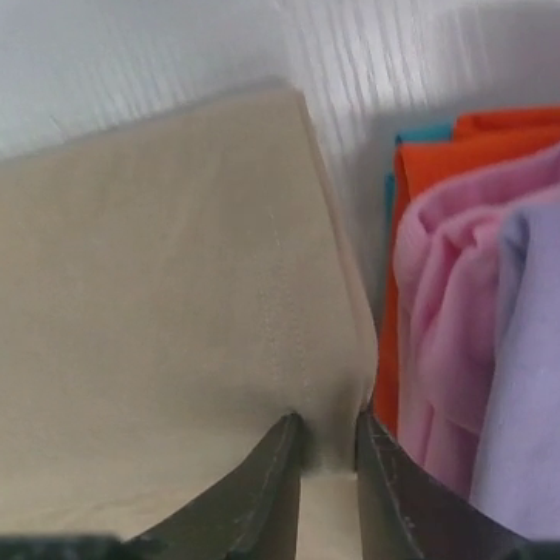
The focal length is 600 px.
The lateral offset of the cloth at pixel (445, 258) from the gripper fingertips is 27 mm to the right.
In the gripper's forward direction, the gap from the tips to the cloth at pixel (445, 258) measures 24 mm.
